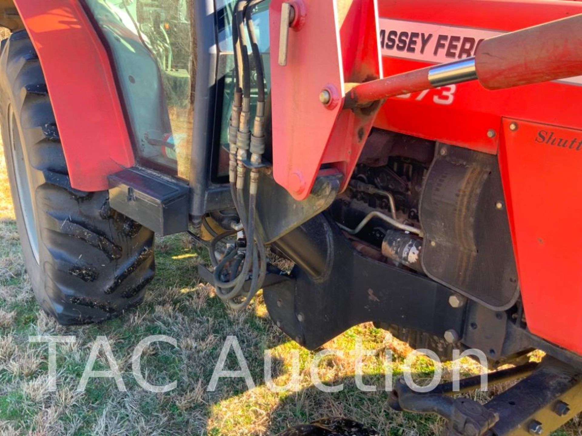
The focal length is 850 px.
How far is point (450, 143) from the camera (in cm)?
188.3
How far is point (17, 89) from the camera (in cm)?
246.8
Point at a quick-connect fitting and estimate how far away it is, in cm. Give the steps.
Position in the image: (234, 133)
Endpoints: (230, 182), (237, 90)
Apparent size = √((237 - 230)² + (182 - 90)²) = 92 px
Real size ≈ 21.0 cm
Distance from the camera = focal length × real size / apparent size = 850 × 21.0 / 92 = 194.0 cm
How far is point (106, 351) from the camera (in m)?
2.59
